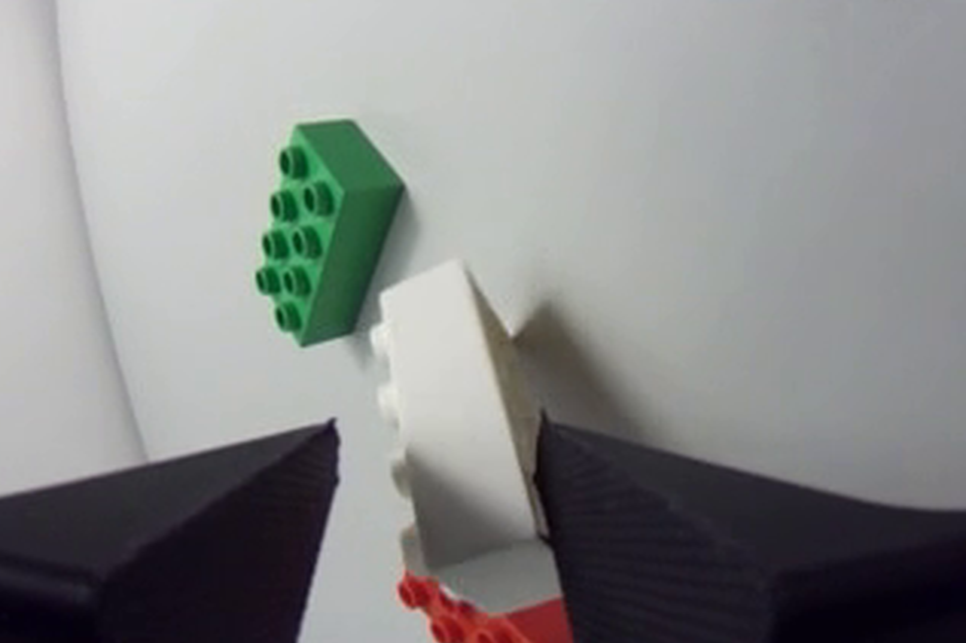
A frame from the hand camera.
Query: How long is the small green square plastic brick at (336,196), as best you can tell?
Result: around 64 mm
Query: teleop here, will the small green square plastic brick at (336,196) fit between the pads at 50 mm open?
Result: yes
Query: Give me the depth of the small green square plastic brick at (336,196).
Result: around 176 mm
